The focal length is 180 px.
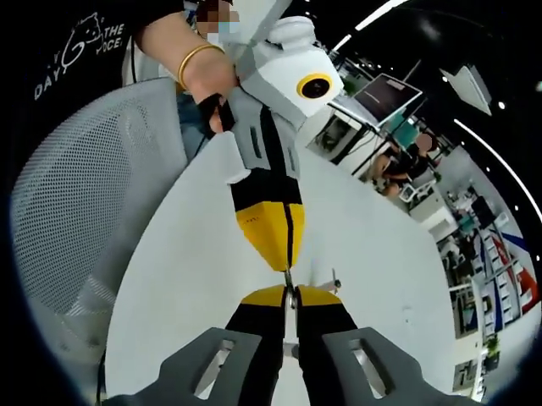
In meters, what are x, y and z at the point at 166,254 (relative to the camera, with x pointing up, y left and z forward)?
(-0.063, 0.154, 0.195)

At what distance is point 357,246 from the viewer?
38.6 centimetres

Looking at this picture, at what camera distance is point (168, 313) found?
0.15 m

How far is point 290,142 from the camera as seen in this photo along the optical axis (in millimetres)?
157

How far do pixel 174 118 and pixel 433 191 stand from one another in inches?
148.47

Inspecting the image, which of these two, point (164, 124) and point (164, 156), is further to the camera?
point (164, 156)

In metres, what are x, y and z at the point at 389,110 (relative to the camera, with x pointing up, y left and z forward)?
(0.349, -0.385, 0.500)

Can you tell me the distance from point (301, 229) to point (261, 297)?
61 millimetres

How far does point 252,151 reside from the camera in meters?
0.11

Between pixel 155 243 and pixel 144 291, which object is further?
pixel 155 243

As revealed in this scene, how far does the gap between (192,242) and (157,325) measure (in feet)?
0.42

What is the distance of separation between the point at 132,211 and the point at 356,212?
51.5cm

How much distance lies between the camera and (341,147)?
82.75 inches

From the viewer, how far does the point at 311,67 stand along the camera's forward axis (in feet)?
0.32

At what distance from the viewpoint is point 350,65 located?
11.084ft

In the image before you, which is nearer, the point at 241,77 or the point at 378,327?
the point at 241,77

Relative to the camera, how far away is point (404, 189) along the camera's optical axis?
6.225 ft

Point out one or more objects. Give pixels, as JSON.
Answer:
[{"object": "grey mesh chair", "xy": [77, 212]}]
